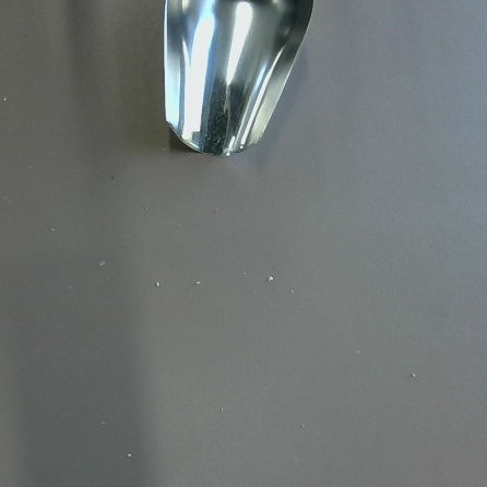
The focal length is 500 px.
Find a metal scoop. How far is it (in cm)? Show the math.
Position in the image: (237, 25)
Endpoints: (165, 63), (292, 63)
Size in pixels = 292 - 165 = 127 px
True size ≈ 8.4 cm
Distance from the camera = focal length * true size / size in pixels = 500 * 8.4 / 127 = 33.1 cm
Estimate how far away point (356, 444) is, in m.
0.355
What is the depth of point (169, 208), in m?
0.361
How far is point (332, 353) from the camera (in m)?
0.357
